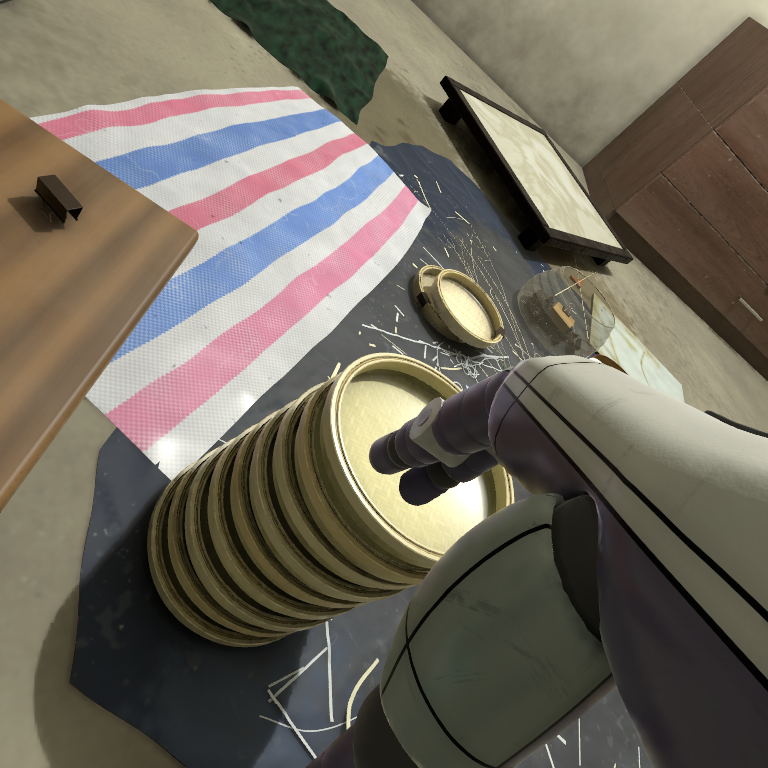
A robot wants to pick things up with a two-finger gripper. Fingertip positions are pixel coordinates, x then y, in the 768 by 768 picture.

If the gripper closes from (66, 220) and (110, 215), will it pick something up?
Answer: No

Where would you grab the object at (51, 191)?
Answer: [[14, 186], [91, 230]]

